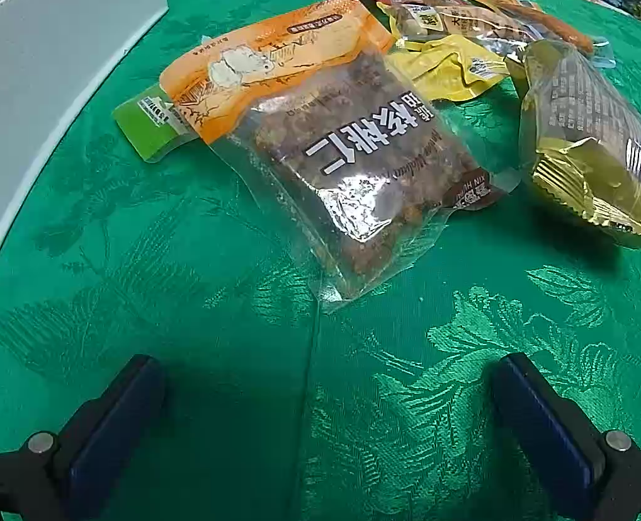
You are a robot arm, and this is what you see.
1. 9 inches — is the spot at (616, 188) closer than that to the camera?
yes
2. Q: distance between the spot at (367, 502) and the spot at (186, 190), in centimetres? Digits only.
13.6
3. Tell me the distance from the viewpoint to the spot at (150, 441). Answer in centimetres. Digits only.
9.9
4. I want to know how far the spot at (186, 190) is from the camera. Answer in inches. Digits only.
6.2
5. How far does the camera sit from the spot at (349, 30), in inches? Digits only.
6.1
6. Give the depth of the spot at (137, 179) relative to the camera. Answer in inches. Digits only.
6.5
